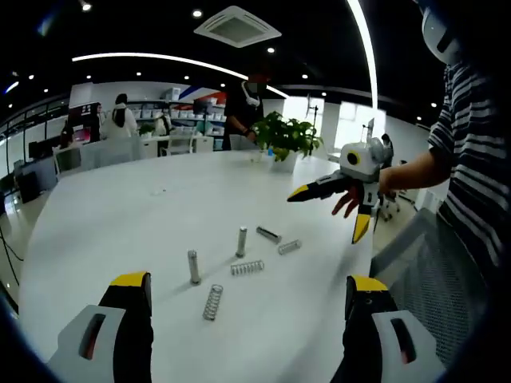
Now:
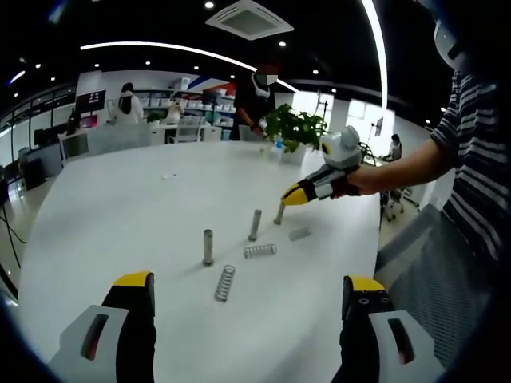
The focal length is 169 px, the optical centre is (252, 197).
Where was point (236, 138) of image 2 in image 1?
[228, 148]
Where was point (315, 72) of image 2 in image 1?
[305, 76]
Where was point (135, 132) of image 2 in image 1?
[127, 145]
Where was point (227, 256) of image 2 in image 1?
[214, 274]
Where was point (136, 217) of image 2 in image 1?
[127, 236]
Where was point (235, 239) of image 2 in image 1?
[223, 256]
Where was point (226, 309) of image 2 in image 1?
[215, 328]
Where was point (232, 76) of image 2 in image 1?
[223, 85]
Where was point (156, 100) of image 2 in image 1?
[148, 112]
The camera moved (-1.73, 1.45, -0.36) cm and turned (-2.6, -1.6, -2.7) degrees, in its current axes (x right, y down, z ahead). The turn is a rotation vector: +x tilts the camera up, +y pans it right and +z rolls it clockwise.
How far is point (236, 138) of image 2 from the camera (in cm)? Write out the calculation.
In image 1: (228, 148)
Lens distortion: small
Without the rotation = (228, 148) rotated by (2.6, 1.6, 2.7) degrees = (235, 139)
Parallax in x = 235 - 236 = -1 px, too small to triangulate
Depth by eye ≈ 159.4 cm
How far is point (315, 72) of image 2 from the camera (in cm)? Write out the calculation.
In image 1: (305, 76)
Lens distortion: too large to triangulate
Depth by eye ≈ 353.9 cm
